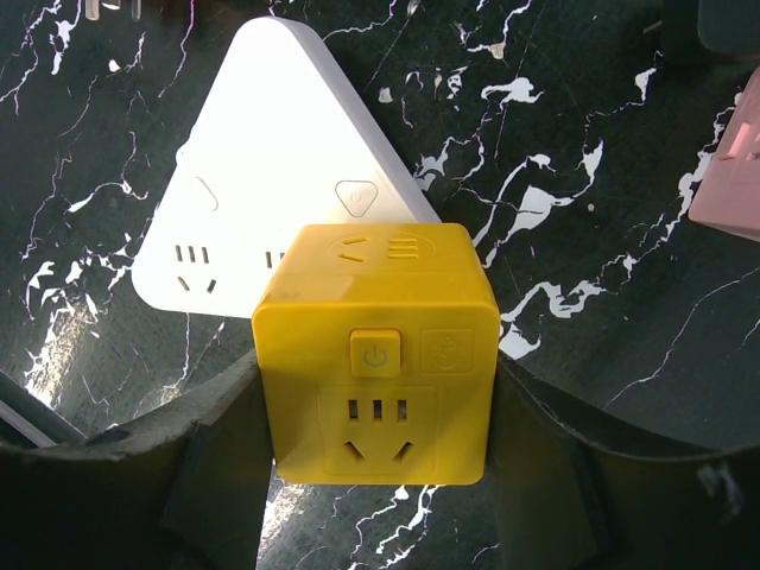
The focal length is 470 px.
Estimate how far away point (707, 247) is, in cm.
18.6
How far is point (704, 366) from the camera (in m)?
0.196
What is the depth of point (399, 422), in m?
0.120
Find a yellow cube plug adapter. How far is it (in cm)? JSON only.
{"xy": [375, 317], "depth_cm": 10.7}
